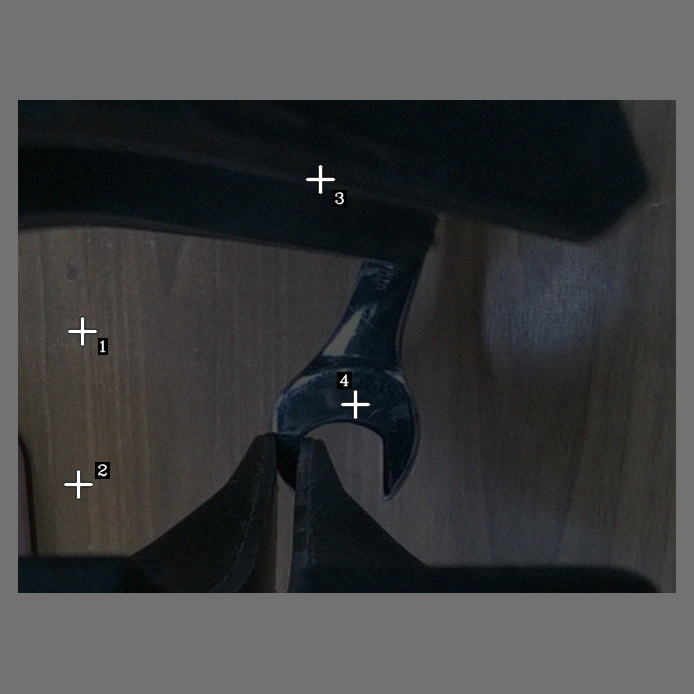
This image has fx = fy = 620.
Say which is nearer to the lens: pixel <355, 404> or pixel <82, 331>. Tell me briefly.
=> The nearer one is pixel <355, 404>.
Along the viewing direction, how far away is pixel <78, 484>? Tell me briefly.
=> Somewhere near 27.7 centimeters.
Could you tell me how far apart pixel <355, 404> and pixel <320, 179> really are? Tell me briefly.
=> About 7.9 centimeters apart.
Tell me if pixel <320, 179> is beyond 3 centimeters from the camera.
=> yes
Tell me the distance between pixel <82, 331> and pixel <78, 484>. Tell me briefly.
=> Somewhere around 7.2 centimeters.
